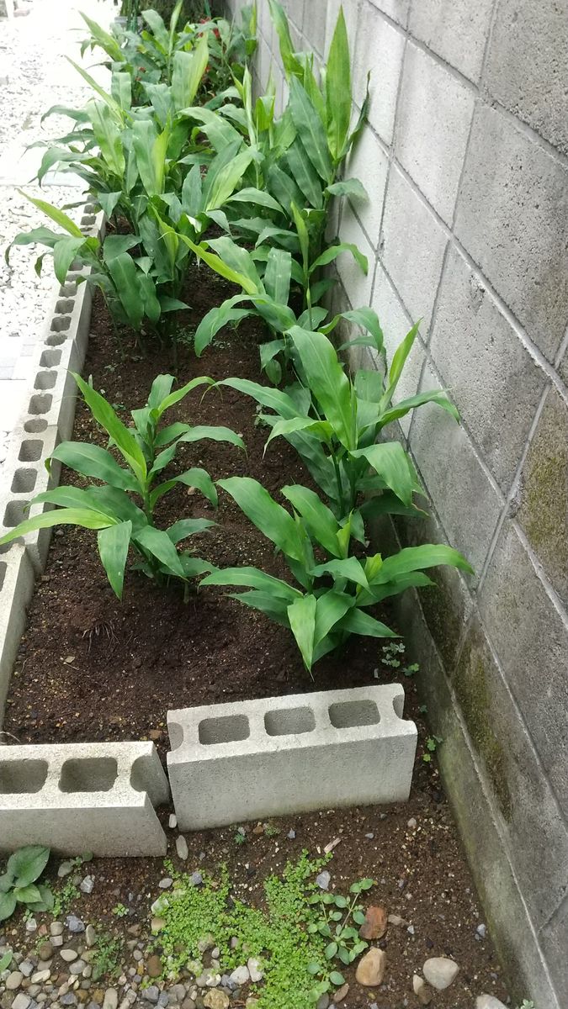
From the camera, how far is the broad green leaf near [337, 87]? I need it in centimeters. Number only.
188.0
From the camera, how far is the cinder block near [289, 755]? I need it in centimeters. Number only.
133.0
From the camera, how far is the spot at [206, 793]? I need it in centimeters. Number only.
135.9
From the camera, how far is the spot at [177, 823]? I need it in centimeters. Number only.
141.1
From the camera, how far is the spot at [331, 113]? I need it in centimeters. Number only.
191.5
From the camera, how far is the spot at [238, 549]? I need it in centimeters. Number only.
176.6
